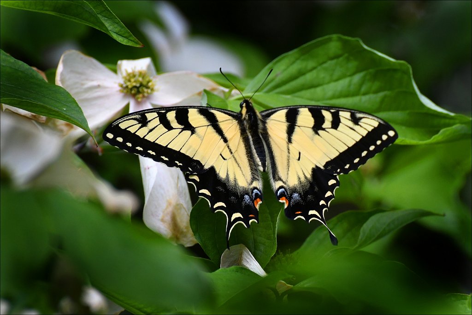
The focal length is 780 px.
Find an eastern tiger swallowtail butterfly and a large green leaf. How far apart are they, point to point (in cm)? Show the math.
Eastern tiger swallowtail butterfly: at (256, 150), depth: about 27.0 cm
Large green leaf: at (353, 232), depth: about 24.5 cm
Difference in the image plane: about 4.0 cm
Depth difference = 27.0 - 24.5 = 2.5 cm
Straight-line distance = sqrt(difference in the image plane^2 + depth difference^2) = sqrt(4.0^2 + 2.5^2) = 4.7 cm
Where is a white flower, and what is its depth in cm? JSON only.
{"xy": [139, 96], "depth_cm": 26.5}
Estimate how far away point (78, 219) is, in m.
0.147
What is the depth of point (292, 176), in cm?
25.9
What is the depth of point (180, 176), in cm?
24.2
